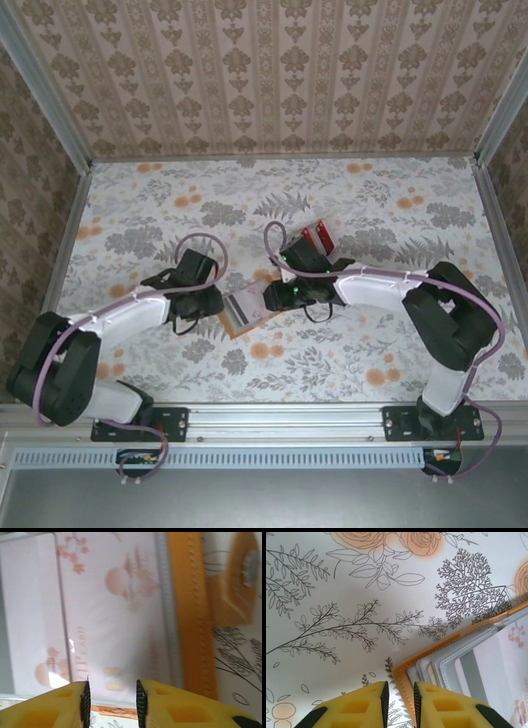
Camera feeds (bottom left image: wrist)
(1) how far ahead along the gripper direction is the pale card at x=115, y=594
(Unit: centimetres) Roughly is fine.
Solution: Approximately 3 centimetres.
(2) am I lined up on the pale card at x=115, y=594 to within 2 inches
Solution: Yes.
